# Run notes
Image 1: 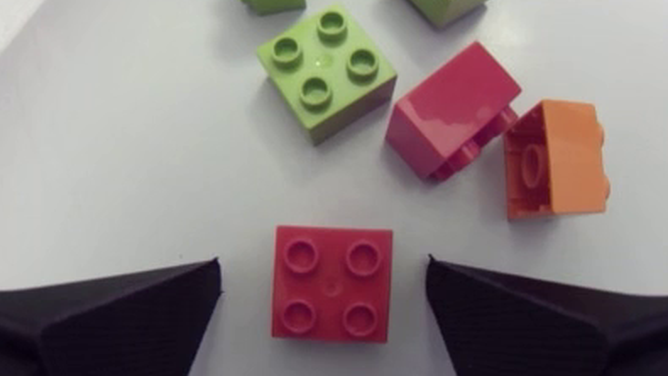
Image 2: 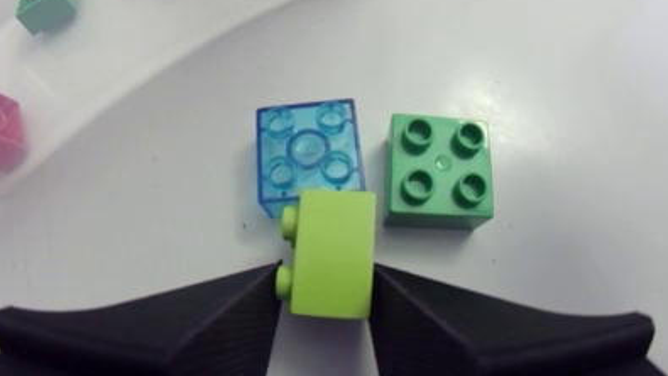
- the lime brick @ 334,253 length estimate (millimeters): 34
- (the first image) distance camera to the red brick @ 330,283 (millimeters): 99
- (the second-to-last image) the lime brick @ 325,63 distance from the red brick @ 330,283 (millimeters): 63
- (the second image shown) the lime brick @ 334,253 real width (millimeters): 21
